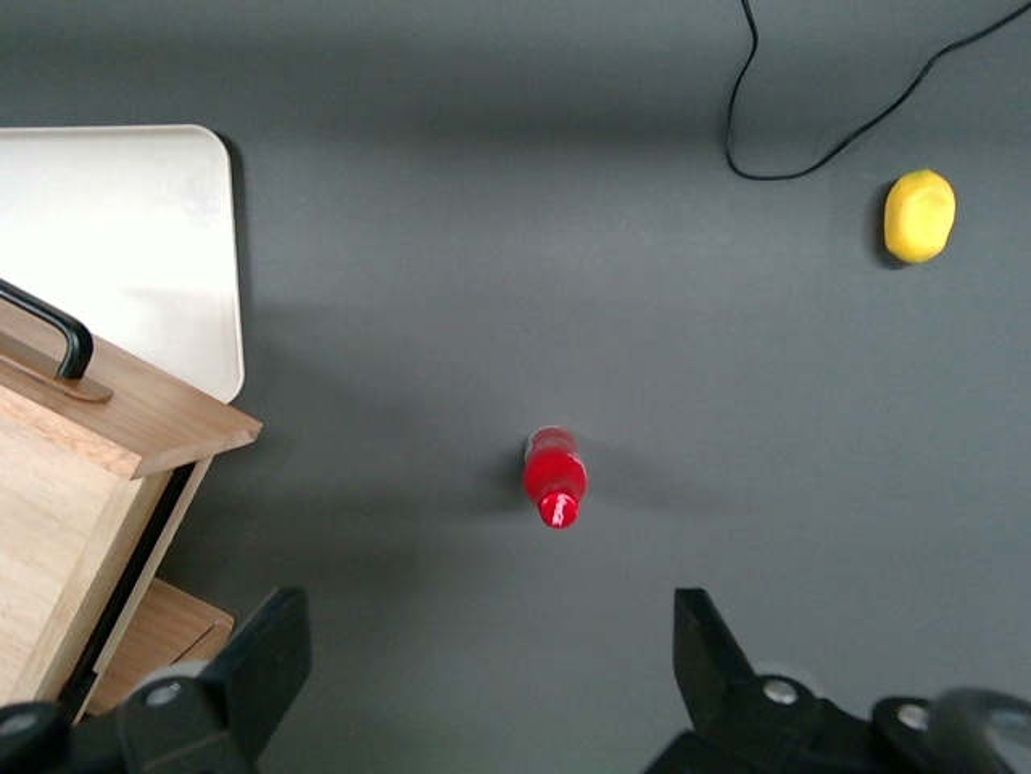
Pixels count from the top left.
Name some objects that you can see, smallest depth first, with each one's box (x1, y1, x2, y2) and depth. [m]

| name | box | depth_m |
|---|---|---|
| wooden box | [0, 303, 261, 706] | 0.413 |
| red bottle | [524, 427, 588, 529] | 0.475 |
| yellow lemon | [884, 169, 955, 263] | 0.551 |
| white tray | [0, 126, 243, 402] | 0.596 |

